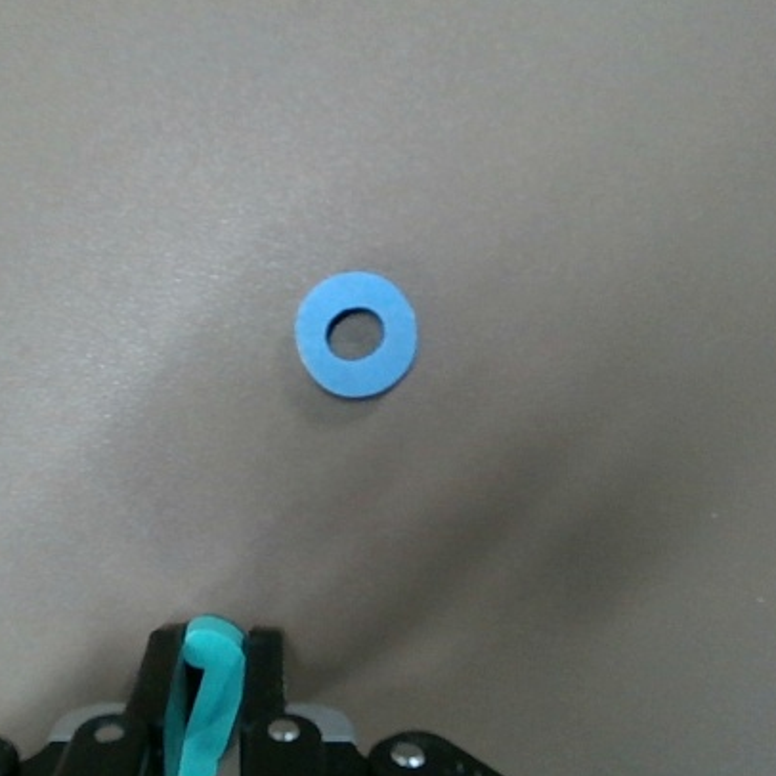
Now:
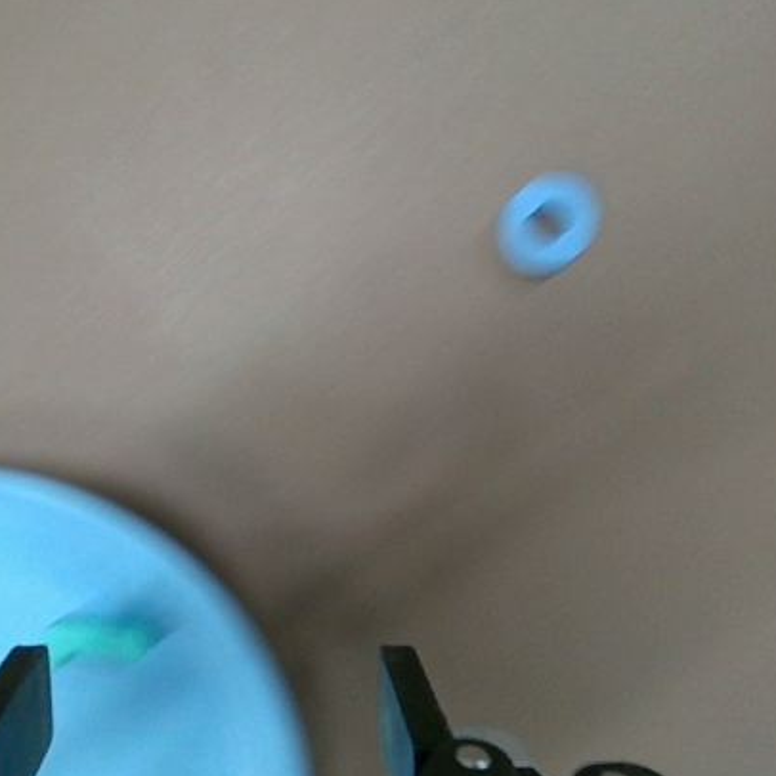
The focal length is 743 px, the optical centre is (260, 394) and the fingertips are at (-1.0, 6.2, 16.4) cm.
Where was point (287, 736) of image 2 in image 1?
out of view
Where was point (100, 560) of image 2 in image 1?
out of view
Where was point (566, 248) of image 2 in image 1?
[384, 366]
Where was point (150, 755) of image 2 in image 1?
out of view
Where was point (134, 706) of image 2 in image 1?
out of view
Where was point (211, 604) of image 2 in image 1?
out of view
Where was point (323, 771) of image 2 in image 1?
out of view
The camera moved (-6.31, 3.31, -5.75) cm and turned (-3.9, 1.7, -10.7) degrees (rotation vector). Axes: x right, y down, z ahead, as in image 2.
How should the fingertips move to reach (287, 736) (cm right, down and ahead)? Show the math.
Same point in image 1: out of view, so can't triangulate
Depth ≈ 20.3 cm
Right of the camera = (x - centre x) · depth / focal length = (287 - 260) · 20.3 / 743 = 0.7 cm
Down from the camera = (y - centre y) · depth / focal length = (736 - 394) · 20.3 / 743 = 9.3 cm
Offset = (right, down, depth) - fingertips = (0.7, 9.3, 20.3) - (-1.0, 6.2, 16.4) = (1.7, 3.1, 3.9) cm
Is that point where the fingertips would close? no
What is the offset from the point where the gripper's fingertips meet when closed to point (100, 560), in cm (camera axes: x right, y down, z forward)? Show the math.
Same point in image 1: out of view, so can't triangulate
Depth ≈ 21.4 cm
Right of the camera = (x - centre x) · depth / focal length = (100 - 260) · 21.4 / 743 = -4.6 cm
Down from the camera = (y - centre y) · depth / focal length = (560 - 394) · 21.4 / 743 = 4.8 cm
Offset = (right, down, depth) - fingertips = (-4.6, 4.8, 21.4) - (-1.0, 6.2, 16.4) = (-3.6, -1.4, 5.0) cm
Is that point where the fingertips would close? no
